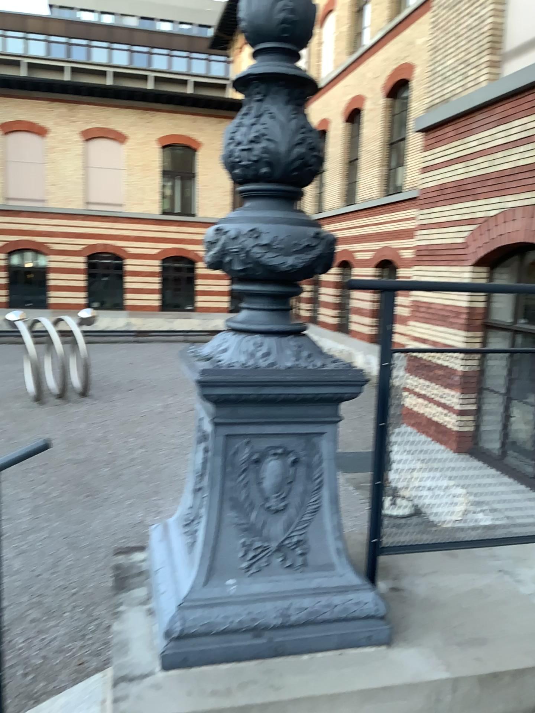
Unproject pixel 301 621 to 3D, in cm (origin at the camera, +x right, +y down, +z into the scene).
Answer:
(9, 73, 158)

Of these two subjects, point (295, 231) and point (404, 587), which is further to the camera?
point (404, 587)

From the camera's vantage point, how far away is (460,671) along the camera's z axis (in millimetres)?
1579

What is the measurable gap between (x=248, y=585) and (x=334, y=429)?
0.49 meters

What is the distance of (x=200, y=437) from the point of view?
166 cm

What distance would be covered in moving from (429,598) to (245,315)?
1.08m

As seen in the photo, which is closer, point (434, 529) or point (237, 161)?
point (237, 161)

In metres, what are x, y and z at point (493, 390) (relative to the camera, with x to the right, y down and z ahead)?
(0.75, 0.14, 1.97)

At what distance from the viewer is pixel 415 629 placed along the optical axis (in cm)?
172

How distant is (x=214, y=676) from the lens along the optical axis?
148 cm

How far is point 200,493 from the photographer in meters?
1.64

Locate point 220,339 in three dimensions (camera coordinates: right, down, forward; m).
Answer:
(-0.13, -0.02, 1.64)

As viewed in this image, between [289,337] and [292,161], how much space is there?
0.48 meters

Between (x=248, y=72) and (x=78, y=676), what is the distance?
6.56 ft

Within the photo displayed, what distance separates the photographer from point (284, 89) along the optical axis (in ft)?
5.14

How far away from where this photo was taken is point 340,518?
6.35 ft

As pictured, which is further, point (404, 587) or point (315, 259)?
point (404, 587)

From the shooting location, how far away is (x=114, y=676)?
152cm

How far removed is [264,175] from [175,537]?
1037 mm

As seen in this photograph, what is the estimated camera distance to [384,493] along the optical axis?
1.93 meters

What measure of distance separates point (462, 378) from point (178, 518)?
3.28 ft
